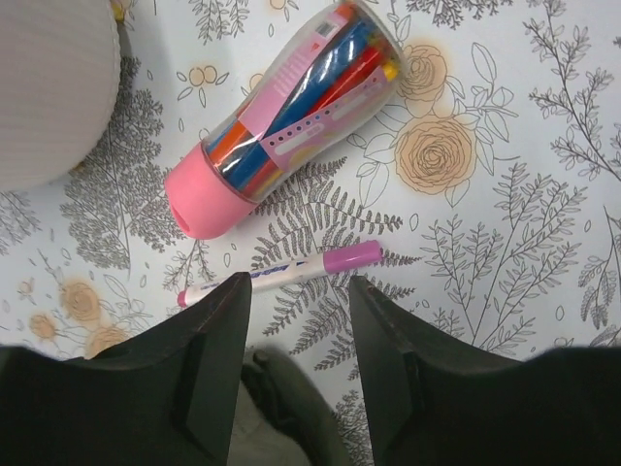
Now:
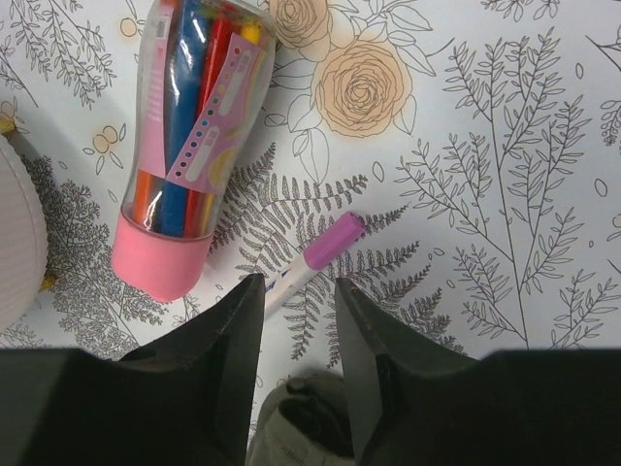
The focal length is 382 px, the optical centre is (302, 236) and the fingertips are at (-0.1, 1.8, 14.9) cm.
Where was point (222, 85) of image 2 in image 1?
[348, 98]
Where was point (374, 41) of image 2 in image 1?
[463, 126]
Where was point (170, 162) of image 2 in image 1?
[271, 131]
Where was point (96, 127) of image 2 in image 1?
[200, 61]
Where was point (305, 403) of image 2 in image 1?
[257, 374]
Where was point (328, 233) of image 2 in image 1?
[350, 249]
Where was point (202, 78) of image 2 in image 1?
[335, 83]
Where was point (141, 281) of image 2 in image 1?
[187, 209]
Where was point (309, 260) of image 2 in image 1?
[325, 262]
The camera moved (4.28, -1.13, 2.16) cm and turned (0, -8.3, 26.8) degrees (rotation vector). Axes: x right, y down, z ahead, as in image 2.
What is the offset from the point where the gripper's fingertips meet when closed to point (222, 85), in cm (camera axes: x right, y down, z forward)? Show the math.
Match in image 1: (348, 98)
Lens distortion: small
Corrected for the turn = (348, 98) rotated by (0, 8.3, -26.8) degrees = (334, 77)
Parallax in x = 334 − 222 = 112 px
Pixels from centre = 334 − 302 = 32 px
Depth = (focal length × move right − pixels from centre × move ahead) ÷ parallax = (382 × 4.28 − 32 × 2.16) ÷ 112 = (1634.96 − 69.12) ÷ 112 = 1565.84 ÷ 112 = 14.0 cm
Right of the camera = (x − centre x) × depth ÷ focal length = (222 − 302) × 14.0 ÷ 382 = -2.9 cm
Down from the camera = (y − centre y) × depth ÷ focal length = (85 − 236) × 14.0 ÷ 382 = -5.5 cm
From the fingertips = (right, down, depth) − fingertips = (-2.9, -5.5, 14.0) − (-0.1, 1.8, 14.9) = (-2.8, -7.3, -0.9) cm
Would the fingertips close on that exact spot? no
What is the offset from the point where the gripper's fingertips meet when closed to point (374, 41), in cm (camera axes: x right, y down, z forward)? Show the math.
Match in image 1: (463, 126)
Lens distortion: small
Corrected for the turn = (463, 126) rotated by (0, 8.3, -26.8) degrees = (457, 41)
Parallax in x = 457 − 374 = 83 px
Pixels from centre = 457 − 302 = 155 px
Depth = (focal length × move right − pixels from centre × move ahead) ÷ parallax = (382 × 4.28 − 155 × 2.16) ÷ 83 = (1634.96 − 334.8) ÷ 83 = 1300.16 ÷ 83 = 15.7 cm
Right of the camera = (x − centre x) × depth ÷ focal length = (374 − 302) × 15.7 ÷ 382 = 3.0 cm
Down from the camera = (y − centre y) × depth ÷ focal length = (41 − 236) × 15.7 ÷ 382 = -8.0 cm
From the fingertips = (right, down, depth) − fingertips = (3.0, -8.0, 15.7) − (-0.1, 1.8, 14.9) = (3.1, -9.8, 0.8) cm
Would the fingertips close on that exact spot? no
